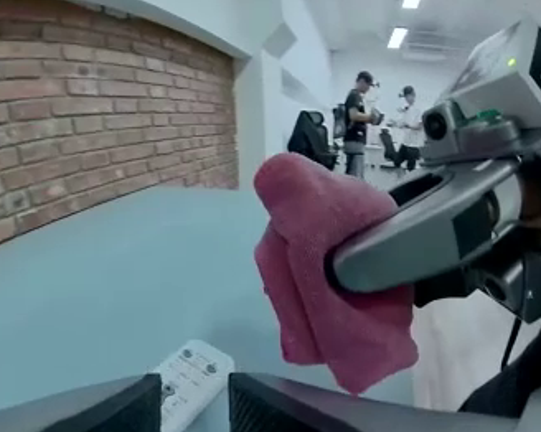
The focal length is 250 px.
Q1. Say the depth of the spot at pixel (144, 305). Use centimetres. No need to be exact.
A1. Roughly 25 centimetres from the viewpoint.

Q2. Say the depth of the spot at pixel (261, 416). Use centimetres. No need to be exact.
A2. Roughly 7 centimetres from the viewpoint.

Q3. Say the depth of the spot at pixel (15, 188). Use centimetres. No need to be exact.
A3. Roughly 41 centimetres from the viewpoint.

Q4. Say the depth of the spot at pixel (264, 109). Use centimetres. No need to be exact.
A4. Roughly 156 centimetres from the viewpoint.

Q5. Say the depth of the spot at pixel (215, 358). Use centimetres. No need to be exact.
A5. Roughly 17 centimetres from the viewpoint.

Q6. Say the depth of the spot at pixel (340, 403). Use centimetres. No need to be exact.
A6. Roughly 7 centimetres from the viewpoint.

